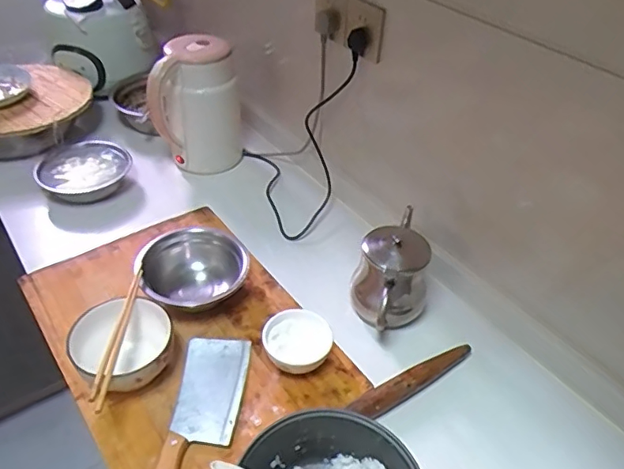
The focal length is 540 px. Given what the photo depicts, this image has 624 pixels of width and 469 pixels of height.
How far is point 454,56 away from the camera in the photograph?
1155mm

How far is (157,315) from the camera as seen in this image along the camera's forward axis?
0.79m

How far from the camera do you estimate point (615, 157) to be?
0.92 m

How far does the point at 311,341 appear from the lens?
758mm

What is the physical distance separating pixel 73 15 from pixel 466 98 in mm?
910

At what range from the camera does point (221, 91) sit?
3.525 ft

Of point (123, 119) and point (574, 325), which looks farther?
point (123, 119)

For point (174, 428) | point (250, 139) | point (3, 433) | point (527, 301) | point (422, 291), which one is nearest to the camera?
point (174, 428)

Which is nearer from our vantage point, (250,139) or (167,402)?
(167,402)

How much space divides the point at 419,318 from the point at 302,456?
0.31 metres

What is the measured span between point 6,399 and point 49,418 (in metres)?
0.14

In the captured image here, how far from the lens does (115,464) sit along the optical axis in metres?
0.67

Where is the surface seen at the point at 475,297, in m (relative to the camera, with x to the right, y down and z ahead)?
(0.276, 0.107, 0.912)

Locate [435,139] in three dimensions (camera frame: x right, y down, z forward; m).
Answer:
(0.283, -0.217, 1.246)

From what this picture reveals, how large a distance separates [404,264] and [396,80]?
1.665 feet

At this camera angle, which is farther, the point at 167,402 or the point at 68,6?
the point at 68,6

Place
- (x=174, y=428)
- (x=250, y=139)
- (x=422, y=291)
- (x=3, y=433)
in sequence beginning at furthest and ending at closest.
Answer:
(x=3, y=433), (x=250, y=139), (x=422, y=291), (x=174, y=428)

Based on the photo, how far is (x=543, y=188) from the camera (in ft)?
3.10

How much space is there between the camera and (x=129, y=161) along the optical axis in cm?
108.4

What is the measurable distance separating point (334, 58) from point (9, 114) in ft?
2.27

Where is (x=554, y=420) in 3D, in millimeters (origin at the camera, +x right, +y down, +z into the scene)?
(365, 279, 814)

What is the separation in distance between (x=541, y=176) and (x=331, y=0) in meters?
0.47

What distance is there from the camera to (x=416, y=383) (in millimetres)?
761
